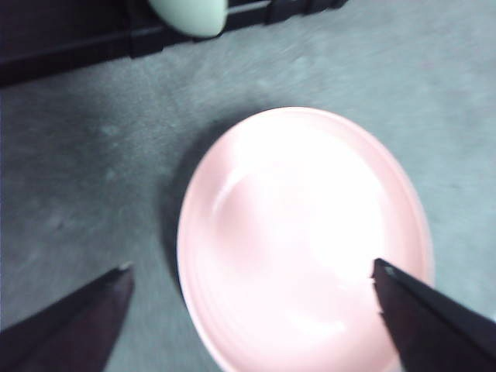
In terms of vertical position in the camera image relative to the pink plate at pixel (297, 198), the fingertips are further down.
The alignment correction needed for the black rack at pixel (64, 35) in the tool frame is 12.4 centimeters to the left and 8.3 centimeters up.
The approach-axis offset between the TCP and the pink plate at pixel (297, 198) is 14.5 centimeters.
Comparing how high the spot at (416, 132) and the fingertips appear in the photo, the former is higher.
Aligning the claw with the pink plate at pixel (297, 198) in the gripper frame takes 3.2 centimeters to the right and 3.2 centimeters down.
